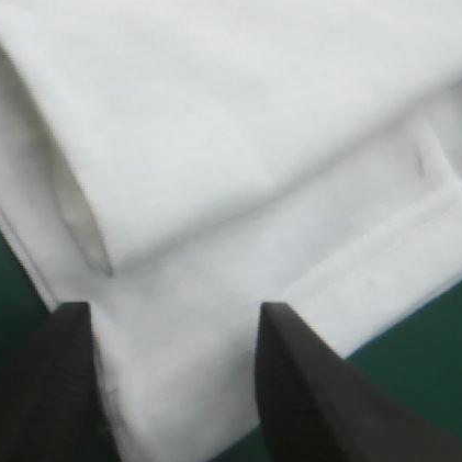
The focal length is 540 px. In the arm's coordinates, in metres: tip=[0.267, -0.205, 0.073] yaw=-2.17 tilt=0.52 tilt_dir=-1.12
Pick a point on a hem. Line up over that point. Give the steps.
Hem: at (178, 403)
Spot straight below the gripper: (171, 336)
Offset right in the image: about 0.001 m
Offset up in the image: about -0.015 m
Image right, in the arm's axes = (cos(yaw), sin(yaw)) = (cos(-2.17), sin(-2.17)) = (-0.564, -0.826)
Image up, in the arm's axes = (-sin(yaw), cos(yaw)) = (0.826, -0.564)
Move = offset right * image right + offset up * image up = 0.001 * (-0.564, -0.826) + (-0.015) * (0.826, -0.564) = (-0.013, 0.008) m
New position = tip + move = (0.267, -0.205) + (-0.013, 0.008) = (0.254, -0.197) m
Length of the move = sqrt((-0.013)^2 + 0.008^2) = 0.015 m
Lined up before the move (within 0.02 m)? 0.015 < 0.02, so yes
